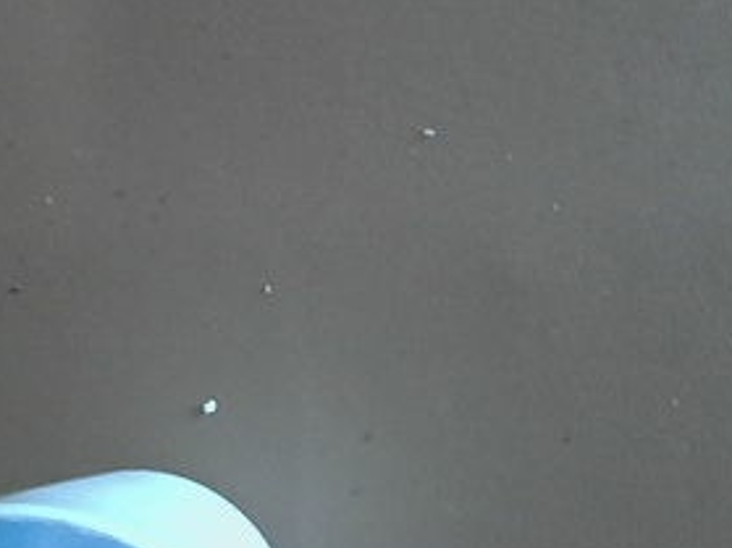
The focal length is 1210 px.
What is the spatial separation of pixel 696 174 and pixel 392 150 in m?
0.056

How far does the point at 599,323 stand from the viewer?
234 millimetres

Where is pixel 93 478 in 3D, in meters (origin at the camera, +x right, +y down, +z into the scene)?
(-0.052, 0.039, 0.229)

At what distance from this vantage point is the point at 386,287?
23.4 cm

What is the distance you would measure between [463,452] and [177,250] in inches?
2.60

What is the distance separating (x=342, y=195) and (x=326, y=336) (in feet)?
0.090

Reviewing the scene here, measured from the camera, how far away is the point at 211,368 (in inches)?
9.24

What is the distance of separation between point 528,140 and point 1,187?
0.337 ft

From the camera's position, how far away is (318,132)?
233 mm

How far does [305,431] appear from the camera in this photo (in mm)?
235

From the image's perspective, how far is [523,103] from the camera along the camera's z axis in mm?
233

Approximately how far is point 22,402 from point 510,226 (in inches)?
3.95

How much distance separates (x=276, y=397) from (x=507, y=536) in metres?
0.050

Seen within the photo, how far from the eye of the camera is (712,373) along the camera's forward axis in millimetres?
235

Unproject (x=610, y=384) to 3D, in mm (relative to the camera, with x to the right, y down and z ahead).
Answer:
(44, 20, 235)

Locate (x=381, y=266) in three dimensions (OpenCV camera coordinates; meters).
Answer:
(0.003, -0.002, 0.234)

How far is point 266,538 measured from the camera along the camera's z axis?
0.235 m

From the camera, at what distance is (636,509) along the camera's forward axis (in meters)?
0.235
